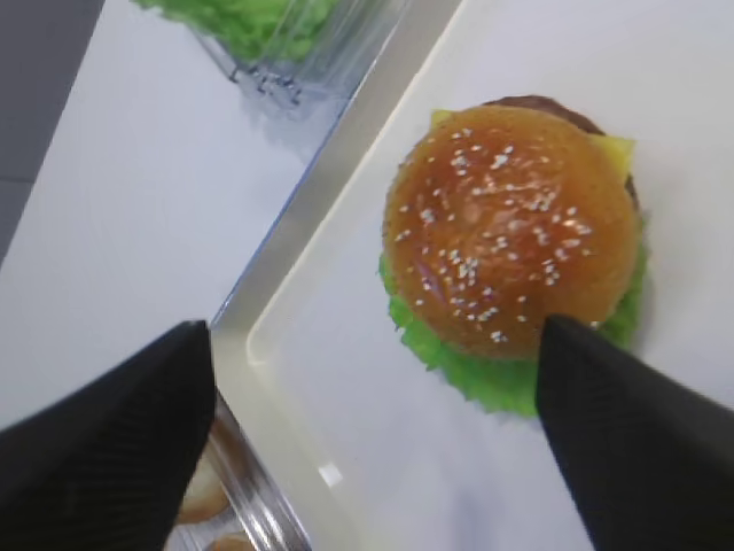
Q1. Identify the one closer to the camera: the hamburger at (x=513, y=246) or point (x=590, y=17). If it isn't there, say "unknown".
A1. hamburger at (x=513, y=246)

